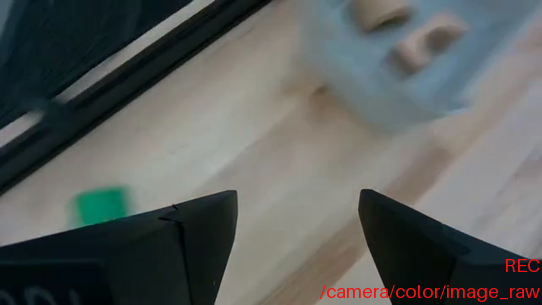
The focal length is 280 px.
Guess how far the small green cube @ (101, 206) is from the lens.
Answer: Looks like 20.4 centimetres.
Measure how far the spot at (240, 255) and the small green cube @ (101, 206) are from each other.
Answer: Best guess: 11.1 centimetres.
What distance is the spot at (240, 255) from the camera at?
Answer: Roughly 21.6 centimetres.
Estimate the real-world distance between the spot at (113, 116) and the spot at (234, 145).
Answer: Approximately 10.4 centimetres.
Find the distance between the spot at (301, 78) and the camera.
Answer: It's about 24.7 centimetres away.
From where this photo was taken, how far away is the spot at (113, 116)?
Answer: I'd estimate 22.8 centimetres.
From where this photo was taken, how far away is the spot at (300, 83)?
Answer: Looks like 24.6 centimetres.
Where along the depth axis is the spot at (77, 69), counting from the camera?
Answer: 22.4 centimetres, roughly.
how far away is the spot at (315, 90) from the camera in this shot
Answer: That's 24.6 centimetres.
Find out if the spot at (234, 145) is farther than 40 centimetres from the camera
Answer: no
